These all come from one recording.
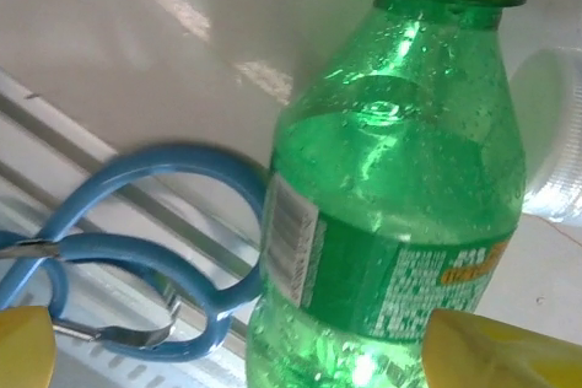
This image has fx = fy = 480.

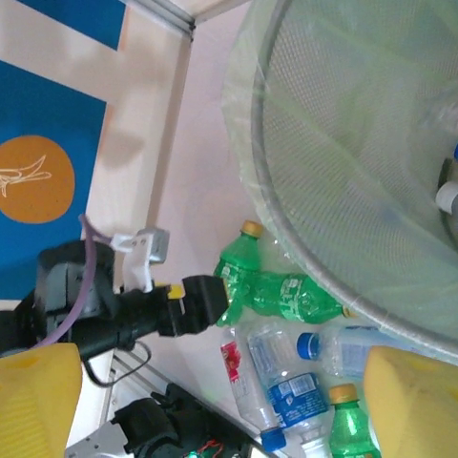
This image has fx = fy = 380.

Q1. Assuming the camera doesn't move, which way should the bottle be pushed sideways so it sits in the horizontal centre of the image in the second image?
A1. left

